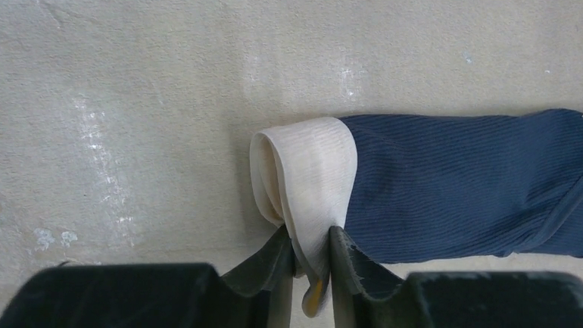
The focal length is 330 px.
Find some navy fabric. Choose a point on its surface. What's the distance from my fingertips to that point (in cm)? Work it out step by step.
Where the fingertips would meet: at (311, 231), depth ≈ 14.6 cm
Navy fabric: at (499, 185), depth ≈ 17.8 cm
Ahead = object depth - fingertip depth = 17.8 - 14.6 = 3.2 cm
Right of the fingertips ≈ 10.2 cm
Down from the fingertips ≈ -1.7 cm
Total distance = sqrt(ahead^2 + right^2 + down^2) = sqrt(3.2^2 + 10.2^2 + (-1.7)^2) = 10.8 cm
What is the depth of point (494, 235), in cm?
18.4
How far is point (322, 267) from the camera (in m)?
0.130
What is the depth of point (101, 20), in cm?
11.6
